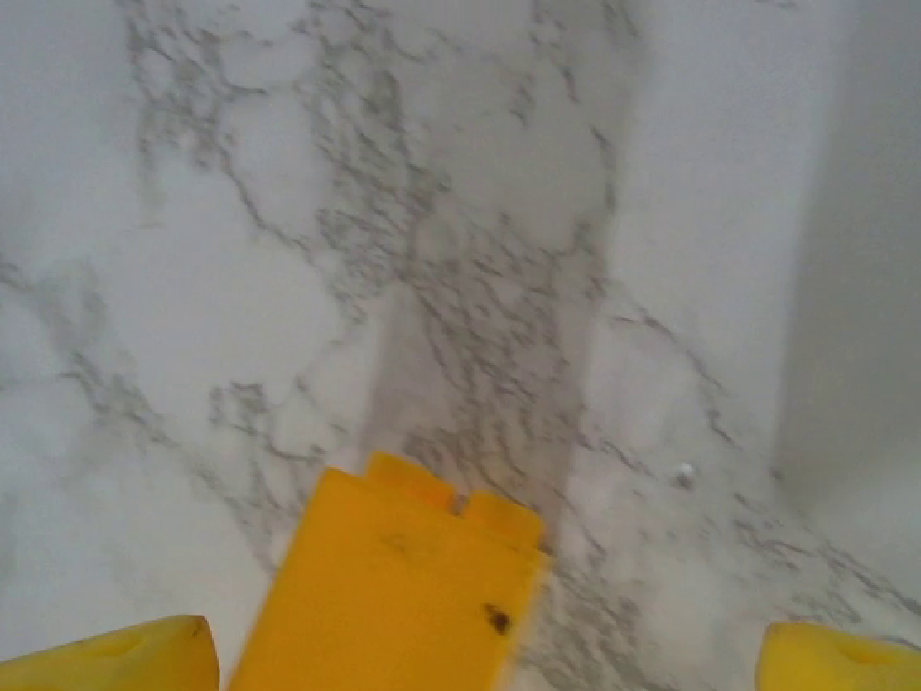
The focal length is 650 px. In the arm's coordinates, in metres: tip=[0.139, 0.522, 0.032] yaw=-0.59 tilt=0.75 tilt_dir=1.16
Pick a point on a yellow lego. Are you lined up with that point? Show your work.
Yellow lego: at (376, 648)
Where the gripper would land if it went straight down: (487, 654)
Gap right in the picture ≈ -0.011 m
Gap up in the picture ≈ 0.001 m
Picture right, in the arm's axes = (cos(yaw), sin(yaw)) = (cos(-0.59), sin(-0.59)) = (0.831, -0.556)
Picture up, in the arm's axes = (-sin(yaw), cos(yaw)) = (0.556, 0.831)
Move = gap right × picture right + gap up × picture up = -0.011 × (0.831, -0.556) + 0.001 × (0.556, 0.831) = (-0.009, 0.007) m
New position = tip + move = (0.139, 0.522) + (-0.009, 0.007) = (0.130, 0.529) m
Distance to move = √((-0.009)² + 0.007²) = 0.011 m
Lined up (within 0.02 m)? 0.011 < 0.02, so yes
